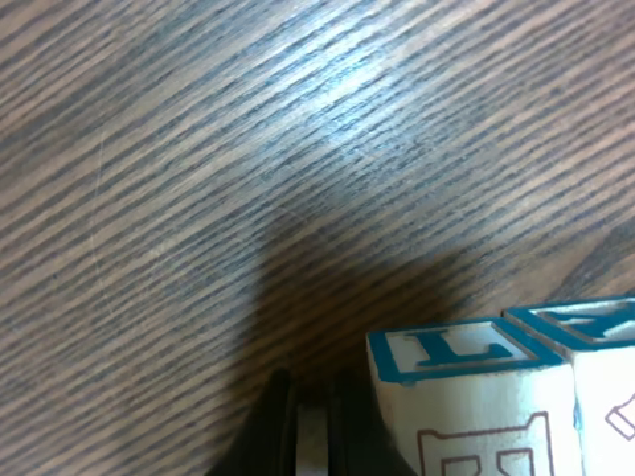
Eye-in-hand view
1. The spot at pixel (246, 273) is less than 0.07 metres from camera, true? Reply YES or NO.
NO
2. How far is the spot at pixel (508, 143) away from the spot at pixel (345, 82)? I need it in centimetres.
about 3.7 centimetres
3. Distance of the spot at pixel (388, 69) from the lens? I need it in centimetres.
about 9.2 centimetres
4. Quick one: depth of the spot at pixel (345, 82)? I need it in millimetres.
about 93 millimetres
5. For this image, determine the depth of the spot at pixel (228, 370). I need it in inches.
about 3.9 inches
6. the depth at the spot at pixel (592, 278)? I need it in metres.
about 0.093 metres
